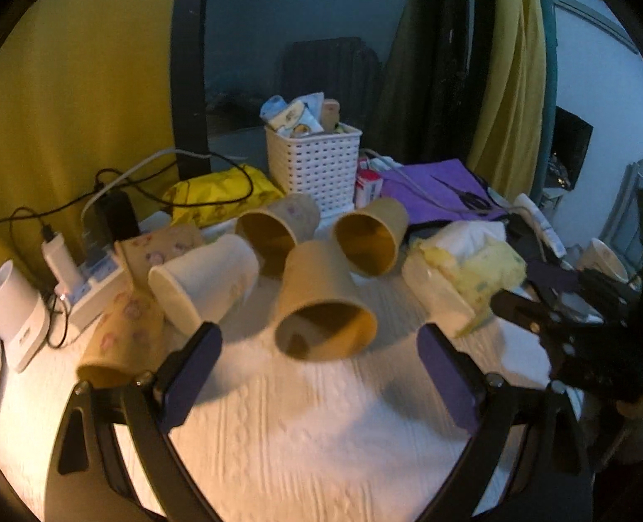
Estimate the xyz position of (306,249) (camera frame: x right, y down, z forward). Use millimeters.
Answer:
(-12, -9, 204)

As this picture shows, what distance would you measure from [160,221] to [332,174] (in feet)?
0.762

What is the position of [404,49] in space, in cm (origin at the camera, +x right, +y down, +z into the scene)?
(28.9, -72.1, 61.0)

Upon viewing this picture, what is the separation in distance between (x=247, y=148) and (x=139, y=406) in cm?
40.7

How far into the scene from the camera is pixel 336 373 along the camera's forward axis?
7.19 inches

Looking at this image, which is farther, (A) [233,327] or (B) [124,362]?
(A) [233,327]

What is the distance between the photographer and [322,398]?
167 mm

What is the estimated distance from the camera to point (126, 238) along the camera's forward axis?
211mm

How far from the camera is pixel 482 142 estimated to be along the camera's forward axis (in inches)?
26.78

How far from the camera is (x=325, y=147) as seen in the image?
26.9 centimetres

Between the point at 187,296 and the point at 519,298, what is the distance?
213 mm

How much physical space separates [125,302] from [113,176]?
0.141 meters

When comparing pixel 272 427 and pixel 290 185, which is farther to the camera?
pixel 290 185

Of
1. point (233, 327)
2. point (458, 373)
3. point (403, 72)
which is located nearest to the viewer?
point (458, 373)

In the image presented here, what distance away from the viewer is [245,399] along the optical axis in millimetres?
160

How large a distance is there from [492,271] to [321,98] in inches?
11.19

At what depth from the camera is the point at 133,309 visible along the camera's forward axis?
5.81 inches

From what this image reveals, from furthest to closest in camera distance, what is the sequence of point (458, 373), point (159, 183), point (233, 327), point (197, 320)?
point (159, 183), point (233, 327), point (197, 320), point (458, 373)

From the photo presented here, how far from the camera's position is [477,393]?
0.063 m

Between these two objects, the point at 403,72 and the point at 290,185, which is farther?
the point at 403,72

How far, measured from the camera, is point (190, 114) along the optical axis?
0.844 ft

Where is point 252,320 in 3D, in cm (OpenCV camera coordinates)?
(-6.1, 5.2, 21.4)

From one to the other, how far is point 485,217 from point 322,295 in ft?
1.003
